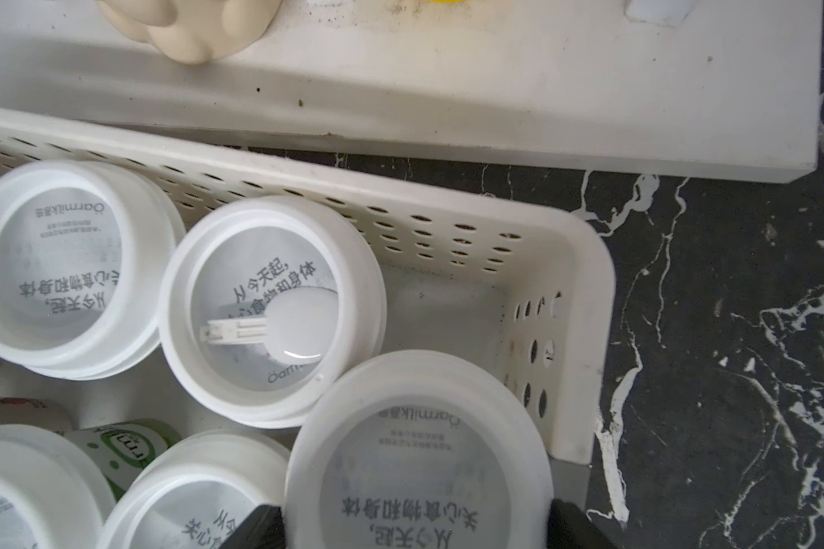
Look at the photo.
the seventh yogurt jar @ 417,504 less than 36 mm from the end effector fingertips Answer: yes
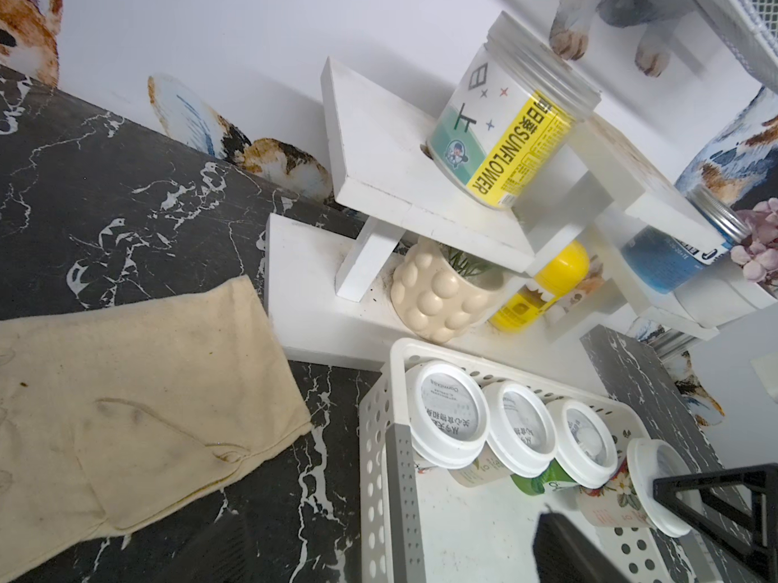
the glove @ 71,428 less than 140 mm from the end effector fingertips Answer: no
